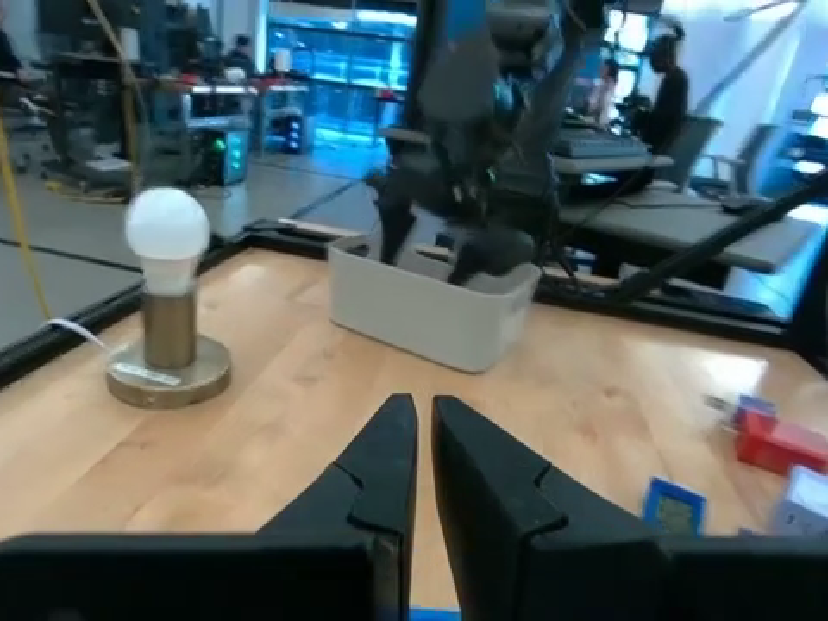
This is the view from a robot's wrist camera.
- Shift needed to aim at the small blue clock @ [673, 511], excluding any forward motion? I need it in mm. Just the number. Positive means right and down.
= (186, 187)
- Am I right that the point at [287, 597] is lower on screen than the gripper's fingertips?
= Yes
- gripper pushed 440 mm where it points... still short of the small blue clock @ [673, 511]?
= No
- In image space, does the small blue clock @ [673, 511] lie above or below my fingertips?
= Below
